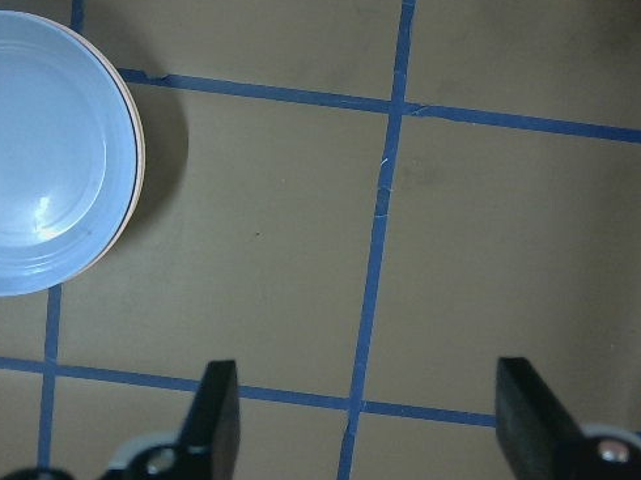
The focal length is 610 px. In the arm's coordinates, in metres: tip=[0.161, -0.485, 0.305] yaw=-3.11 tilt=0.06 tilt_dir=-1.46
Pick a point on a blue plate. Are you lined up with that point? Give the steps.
Blue plate: at (20, 156)
Spot straight below the gripper: (339, 223)
Error right in the picture ≈ -0.240 m
Error up in the picture ≈ 0.059 m
Picture right, in the arm's axes = (cos(yaw), sin(yaw)) = (cos(-3.11), sin(-3.11)) = (-1.000, -0.032)
Picture up, in the arm's axes = (-sin(yaw), cos(yaw)) = (0.032, -1.000)
Move = error right × picture right + error up × picture up = -0.240 × (-1.000, -0.032) + 0.059 × (0.032, -1.000) = (0.242, -0.051) m
Goal = tip + move = (0.161, -0.485) + (0.242, -0.051) = (0.403, -0.536) m
Length of the move = √(0.242² + (-0.051)²) = 0.247 m
Lined up (within 0.02 m)? 0.247 ≥ 0.02, so no
